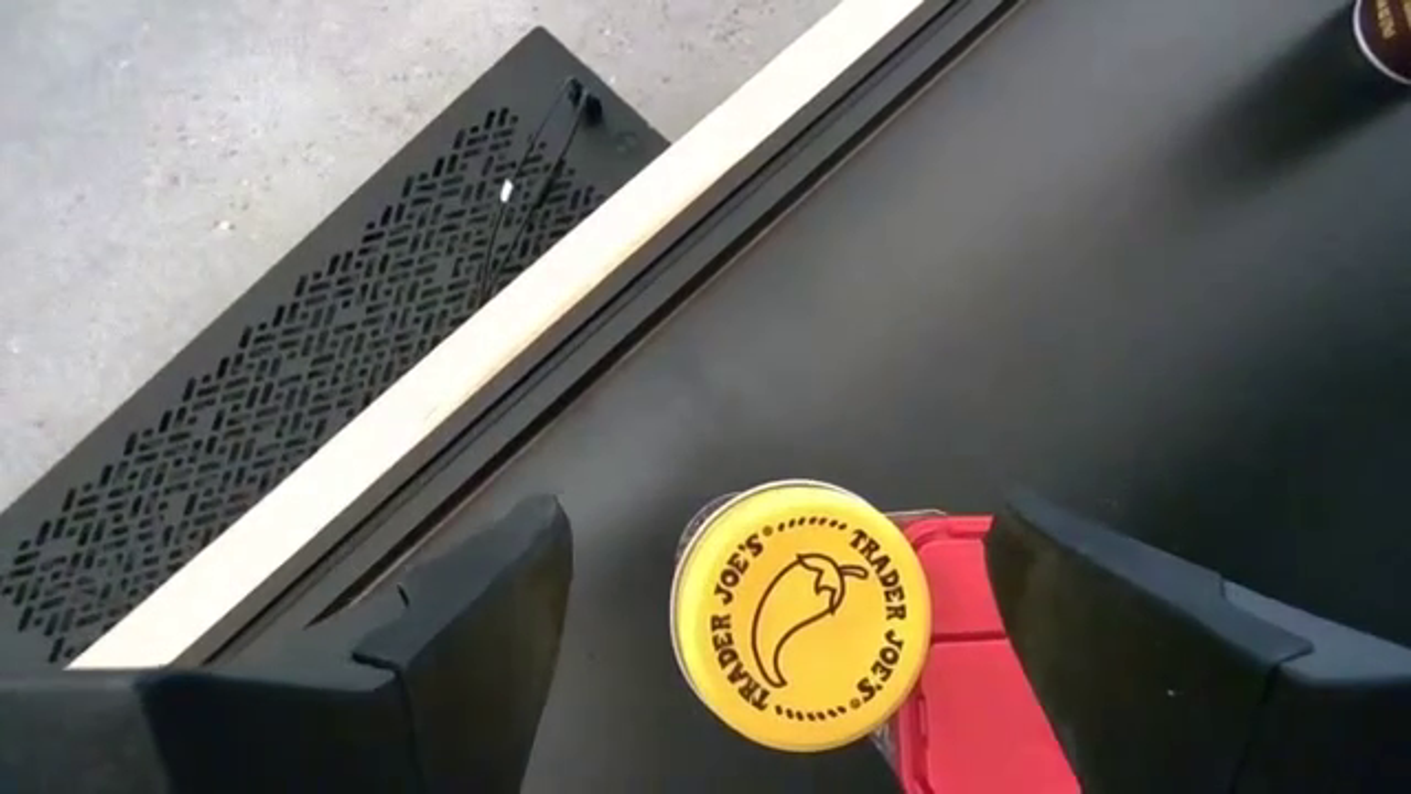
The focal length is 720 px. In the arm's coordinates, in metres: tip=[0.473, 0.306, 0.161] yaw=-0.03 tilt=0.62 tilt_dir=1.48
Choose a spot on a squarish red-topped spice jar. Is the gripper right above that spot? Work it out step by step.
Squarish red-topped spice jar: at (964, 653)
Going straight down, the gripper lands at: (762, 540)
Gap right in the picture ≈ 0.048 m
Gap up in the picture ≈ -0.023 m
Picture right, in the arm's axes = (cos(yaw), sin(yaw)) = (cos(-0.03), sin(-0.03)) = (1.000, -0.030)
Picture up, in the arm's axes = (-sin(yaw), cos(yaw)) = (0.030, 1.000)
Move = gap right × picture right + gap up × picture up = 0.048 × (1.000, -0.030) + (-0.023) × (0.030, 1.000) = (0.047, -0.024) m
Target = tip + move = (0.473, 0.306) + (0.047, -0.024) = (0.520, 0.282) m
Length of the move = √(0.047² + (-0.024)²) = 0.053 m
Lined up (within 0.02 m)? 0.053 ≥ 0.02, so no
